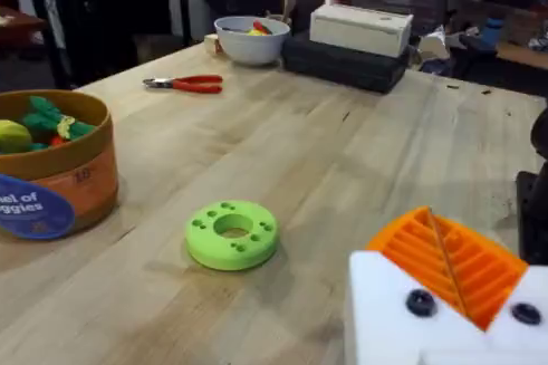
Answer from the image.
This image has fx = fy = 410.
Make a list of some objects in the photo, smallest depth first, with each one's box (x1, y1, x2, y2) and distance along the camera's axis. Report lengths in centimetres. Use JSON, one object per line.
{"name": "green toy vegetable", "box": [22, 96, 95, 141], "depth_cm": 40.0}
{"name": "green round disc", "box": [185, 201, 278, 270], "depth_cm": 41.0}
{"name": "red-handled pliers", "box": [143, 75, 223, 94], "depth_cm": 71.7}
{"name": "white box", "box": [310, 4, 413, 58], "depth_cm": 78.1}
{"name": "black case", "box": [282, 32, 408, 94], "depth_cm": 78.1}
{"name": "white bowl", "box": [214, 17, 290, 65], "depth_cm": 80.0}
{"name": "blue bottle", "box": [482, 18, 503, 46], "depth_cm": 163.0}

